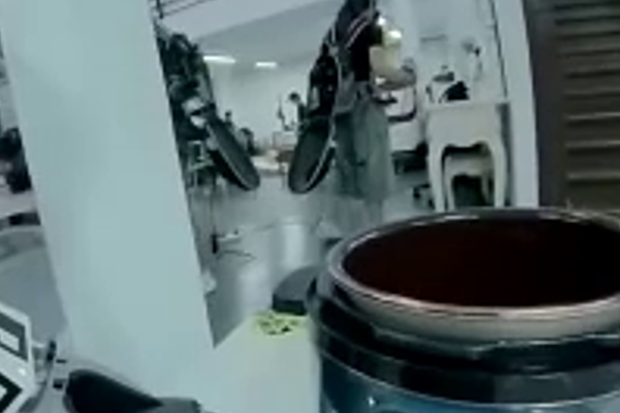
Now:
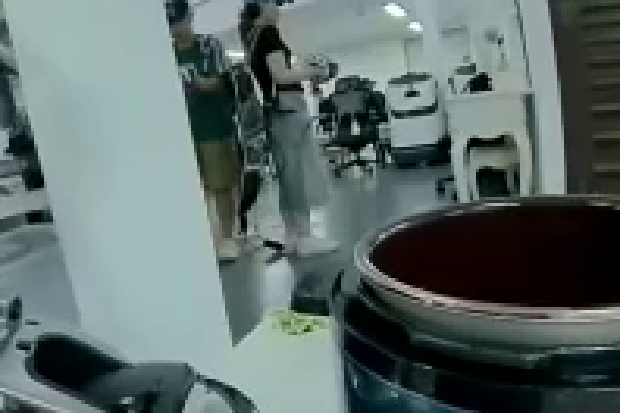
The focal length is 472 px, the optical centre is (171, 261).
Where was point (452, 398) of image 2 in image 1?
[415, 386]
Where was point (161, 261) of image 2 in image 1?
[145, 264]
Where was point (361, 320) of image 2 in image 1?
[334, 319]
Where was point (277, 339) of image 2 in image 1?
[257, 339]
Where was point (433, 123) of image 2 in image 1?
[410, 130]
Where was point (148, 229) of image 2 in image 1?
[133, 234]
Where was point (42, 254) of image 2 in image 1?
[27, 257]
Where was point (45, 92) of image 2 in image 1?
[35, 99]
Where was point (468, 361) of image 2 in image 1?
[426, 354]
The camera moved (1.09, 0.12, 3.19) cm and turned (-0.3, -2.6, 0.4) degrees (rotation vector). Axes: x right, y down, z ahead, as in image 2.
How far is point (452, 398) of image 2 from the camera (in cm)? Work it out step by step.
Match in image 1: (415, 386)
Lens distortion: too large to triangulate
Depth by eye: about 17.7 cm
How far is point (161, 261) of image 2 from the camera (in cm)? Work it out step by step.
Match in image 1: (145, 264)
Lens distortion: small
Corrected for the turn = (145, 264) rotated by (0.3, 2.6, -0.4) degrees = (166, 262)
Disparity in x = 166 - 161 = 5 px, too small to triangulate
Depth by eye: about 95.9 cm
